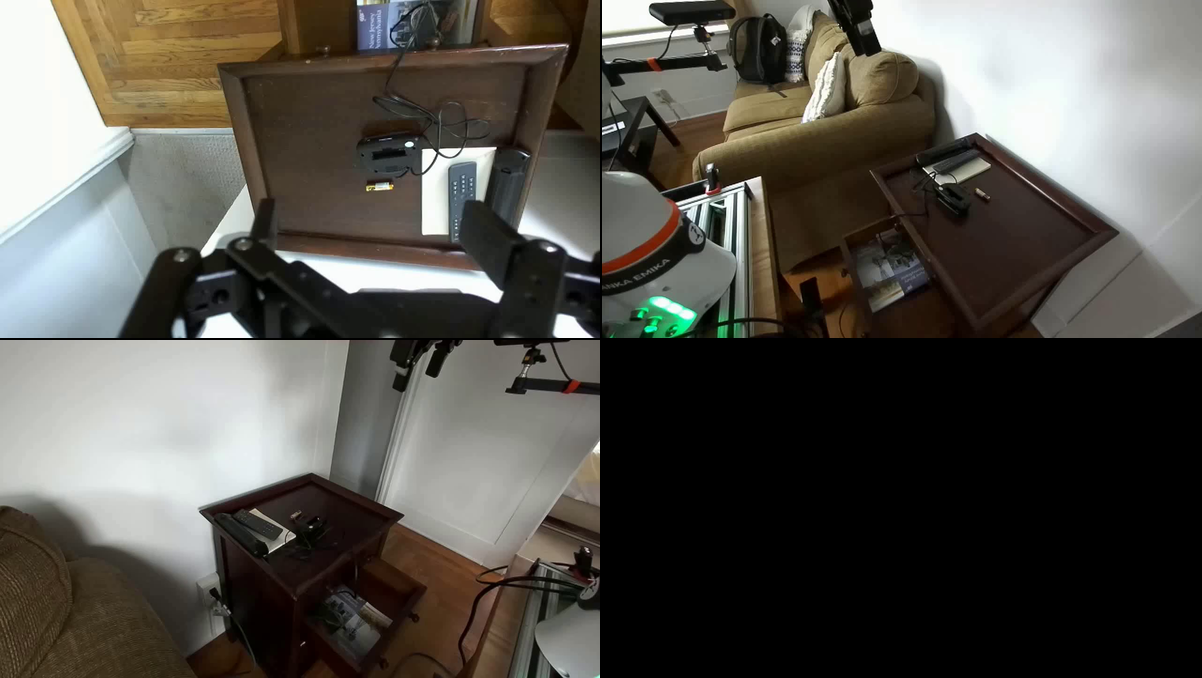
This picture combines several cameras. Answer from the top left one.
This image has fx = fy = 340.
Camera distance of the battery at x=380, y=187? [metres] Roughly is fine.
Answer: Approx. 0.6m
Check which of the spot at pixel x=292, y=74 and the spot at pixel x=128, y=240 is farther from the camera.
Answer: The spot at pixel x=128, y=240
Need depth of the spot at pixel x=109, y=251 from the camera. [metres] Roughly is fine.
Answer: Approx. 1.7m
Is the spot at pixel x=112, y=293 in excess of 3m from the lens?
Answer: No
Can you tell how far the spot at pixel x=95, y=171 is from the camera? [metres] Roughly is fine.
Answer: Approx. 1.5m
Say how much deeper the spot at pixel x=184, y=144 sits than the spot at pixel x=277, y=212. [metres] Roughly is fine.
Answer: Approx. 0.8m
How far apart, point to point, are the battery at x=380, y=187 and the spot at pixel x=109, y=251? [metres] Roughly is fine.
Answer: Approx. 1.6m
